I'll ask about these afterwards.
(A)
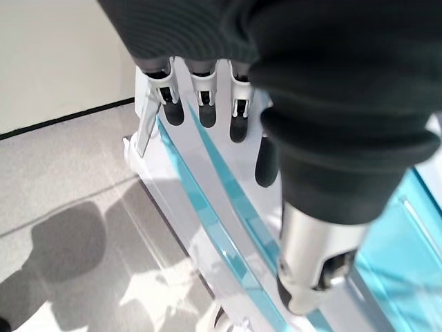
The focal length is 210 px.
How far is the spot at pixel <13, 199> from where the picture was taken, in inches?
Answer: Approx. 20.9 inches
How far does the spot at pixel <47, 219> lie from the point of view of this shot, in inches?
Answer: Approx. 21.4 inches
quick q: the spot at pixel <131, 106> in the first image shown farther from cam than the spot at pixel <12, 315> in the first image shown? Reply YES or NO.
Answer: YES
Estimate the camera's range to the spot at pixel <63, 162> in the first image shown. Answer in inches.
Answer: Approx. 23.1 inches
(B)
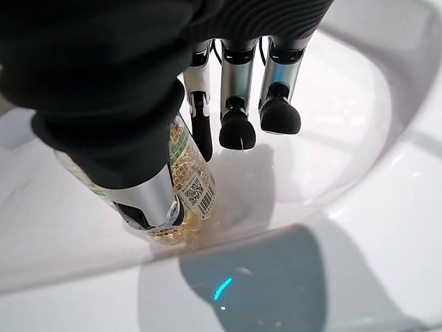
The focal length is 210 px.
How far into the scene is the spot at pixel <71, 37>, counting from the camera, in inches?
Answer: Approx. 1.3 inches
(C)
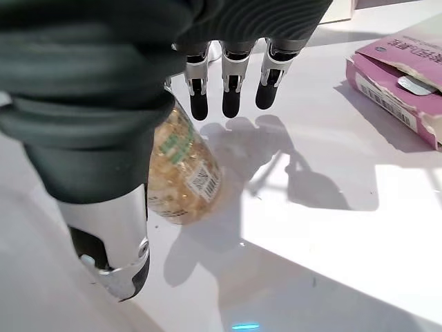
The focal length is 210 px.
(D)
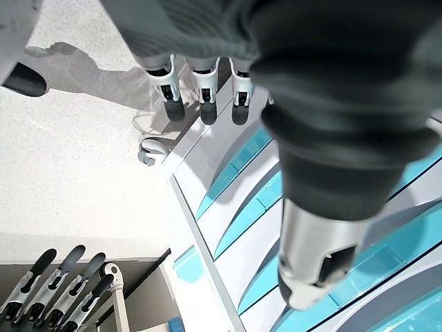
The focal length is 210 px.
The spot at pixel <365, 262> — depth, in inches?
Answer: Approx. 11.4 inches
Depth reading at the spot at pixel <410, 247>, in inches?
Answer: Approx. 10.4 inches
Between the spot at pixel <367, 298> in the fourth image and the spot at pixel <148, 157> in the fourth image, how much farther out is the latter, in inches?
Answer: Approx. 18.6 inches
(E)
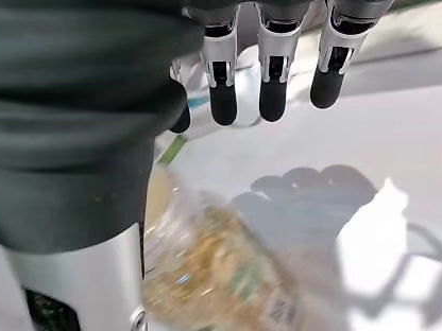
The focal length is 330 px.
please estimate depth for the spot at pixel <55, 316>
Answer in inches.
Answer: Approx. 2.7 inches
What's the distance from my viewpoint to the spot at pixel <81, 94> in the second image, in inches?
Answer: Approx. 1.5 inches
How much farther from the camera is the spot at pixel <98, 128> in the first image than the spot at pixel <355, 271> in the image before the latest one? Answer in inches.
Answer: 13.4 inches
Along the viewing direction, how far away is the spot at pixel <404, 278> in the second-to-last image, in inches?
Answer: Approx. 10.3 inches
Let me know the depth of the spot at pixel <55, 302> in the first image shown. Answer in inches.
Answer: Approx. 20.1 inches
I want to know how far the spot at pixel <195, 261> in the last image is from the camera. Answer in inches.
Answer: Approx. 4.5 inches
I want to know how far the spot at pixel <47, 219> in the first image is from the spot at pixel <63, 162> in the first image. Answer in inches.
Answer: Approx. 6.1 inches
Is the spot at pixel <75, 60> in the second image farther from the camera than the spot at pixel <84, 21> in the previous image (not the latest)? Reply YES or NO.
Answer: NO
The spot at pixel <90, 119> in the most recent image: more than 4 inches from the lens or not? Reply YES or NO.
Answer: NO
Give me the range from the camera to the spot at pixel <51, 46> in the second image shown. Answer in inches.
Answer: Approx. 1.4 inches
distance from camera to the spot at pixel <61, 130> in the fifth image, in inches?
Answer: Approx. 1.9 inches
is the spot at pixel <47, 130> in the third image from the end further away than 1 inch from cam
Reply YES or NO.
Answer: YES
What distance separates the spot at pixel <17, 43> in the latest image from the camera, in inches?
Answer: Approx. 1.7 inches
